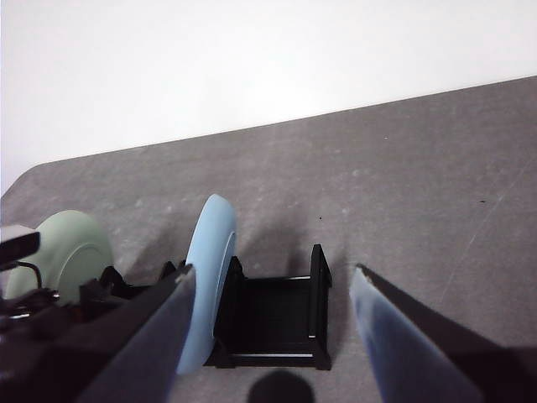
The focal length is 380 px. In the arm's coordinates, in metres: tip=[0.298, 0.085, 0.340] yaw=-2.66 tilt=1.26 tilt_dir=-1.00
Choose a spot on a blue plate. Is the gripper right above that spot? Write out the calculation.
Blue plate: at (205, 278)
Spot straight below the gripper: below the picture
Offset right in the picture ≈ -0.103 m
Offset up in the picture ≈ 0.135 m
Picture right, in the arm's axes = (cos(yaw), sin(yaw)) = (cos(-2.66), sin(-2.66)) = (-0.886, -0.463)
Picture up, in the arm's axes = (-sin(yaw), cos(yaw)) = (0.463, -0.886)
Move = offset right × picture right + offset up × picture up = -0.103 × (-0.886, -0.463) + 0.135 × (0.463, -0.886) = (0.154, -0.072) m
New position = tip + move = (0.298, 0.085) + (0.154, -0.072) = (0.452, 0.013) m
Length of the move = √(0.154² + (-0.072)²) = 0.170 m
Lined up (within 0.02 m)? 0.170 ≥ 0.02, so no
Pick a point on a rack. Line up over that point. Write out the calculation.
Rack: at (277, 319)
Spot straight below the gripper: below the picture
Offset right in the picture ≈ -0.074 m
Offset up in the picture ≈ 0.187 m
Picture right, in the arm's axes = (cos(yaw), sin(yaw)) = (cos(-2.66), sin(-2.66)) = (-0.886, -0.463)
Picture up, in the arm's axes = (-sin(yaw), cos(yaw)) = (0.463, -0.886)
Move = offset right × picture right + offset up × picture up = -0.074 × (-0.886, -0.463) + 0.187 × (0.463, -0.886) = (0.152, -0.131) m
New position = tip + move = (0.298, 0.085) + (0.152, -0.131) = (0.450, -0.046) m
Length of the move = √(0.152² + (-0.131)²) = 0.201 m
Lined up to begin with (within 0.02 m)? 0.201 ≥ 0.02, so no
